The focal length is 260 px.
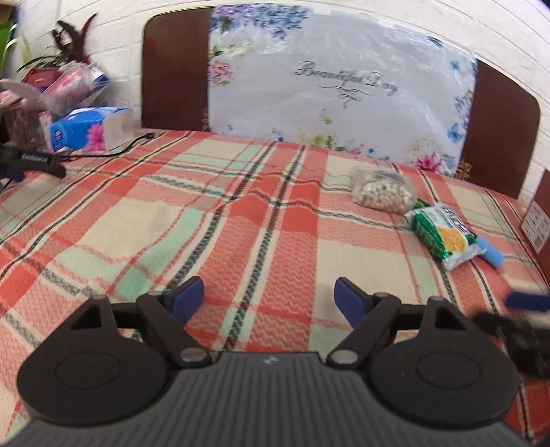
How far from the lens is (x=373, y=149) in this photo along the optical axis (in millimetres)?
398

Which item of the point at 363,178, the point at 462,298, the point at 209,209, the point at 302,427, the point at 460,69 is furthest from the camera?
the point at 460,69

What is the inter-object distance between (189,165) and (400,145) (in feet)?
1.11

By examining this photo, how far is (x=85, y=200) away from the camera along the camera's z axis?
21.5 cm

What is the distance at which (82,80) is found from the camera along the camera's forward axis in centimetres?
33.1

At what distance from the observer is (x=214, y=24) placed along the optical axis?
0.34 metres

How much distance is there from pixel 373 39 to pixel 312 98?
148 millimetres

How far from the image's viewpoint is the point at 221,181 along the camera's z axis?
0.27 metres

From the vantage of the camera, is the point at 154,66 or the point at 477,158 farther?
the point at 154,66

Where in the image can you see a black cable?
(114, 154)

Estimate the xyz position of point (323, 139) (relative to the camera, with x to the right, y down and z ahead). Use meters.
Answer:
(0.094, -0.139, 0.412)

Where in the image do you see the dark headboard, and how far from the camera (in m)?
[173, 69], 0.392 m

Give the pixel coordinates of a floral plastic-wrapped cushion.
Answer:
[337,86]

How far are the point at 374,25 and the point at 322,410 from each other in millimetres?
455

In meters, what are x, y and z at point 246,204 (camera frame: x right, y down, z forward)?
(-0.019, -0.016, 0.230)

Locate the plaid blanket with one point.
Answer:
(240, 213)

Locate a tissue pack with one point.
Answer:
(89,129)

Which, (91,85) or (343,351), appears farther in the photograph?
(91,85)

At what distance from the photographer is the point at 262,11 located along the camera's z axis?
314mm

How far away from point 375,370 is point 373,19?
452 millimetres

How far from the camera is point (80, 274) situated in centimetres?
14.2

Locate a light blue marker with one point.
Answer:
(490, 254)

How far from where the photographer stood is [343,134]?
39.8cm
